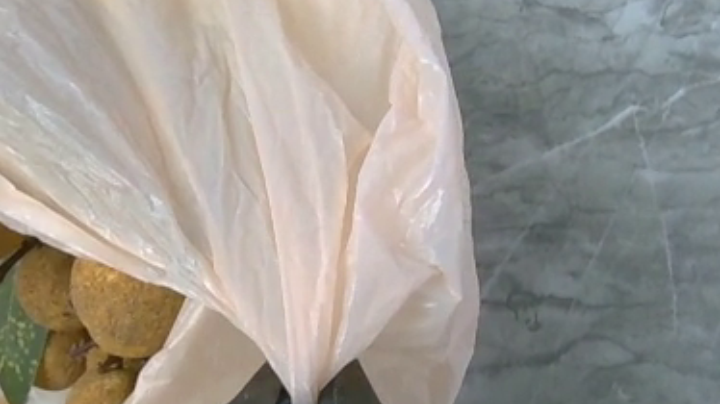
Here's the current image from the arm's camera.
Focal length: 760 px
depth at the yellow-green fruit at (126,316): 0.18 metres
